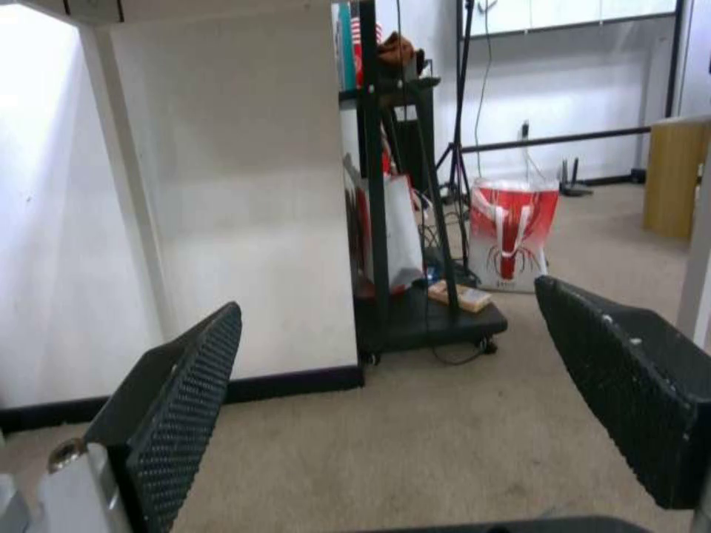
between point (114,88) and point (150,208) which is further from camera
a) point (114,88)
b) point (150,208)
b) point (150,208)
Camera-to-point (418,64) range?
a) 99.5 centimetres
b) 22.1 centimetres
c) 46.9 centimetres
a) 99.5 centimetres
At what distance from the camera does point (647,340) appear?
a) 7.8 centimetres
b) 11.7 centimetres
a) 7.8 centimetres
I need to know which of point (373,494) and point (389,377) is farther from the camera.
a) point (389,377)
b) point (373,494)
a) point (389,377)
What is the distance between the camera and point (329,293)?
a) 176.7 centimetres
b) 675.6 centimetres
c) 90.4 centimetres
d) 345.6 centimetres
c) 90.4 centimetres
I want to know how far point (389,377) is from point (647,340).
a) 282.2 centimetres
b) 161.4 centimetres
c) 92.3 centimetres
d) 52.8 centimetres
c) 92.3 centimetres
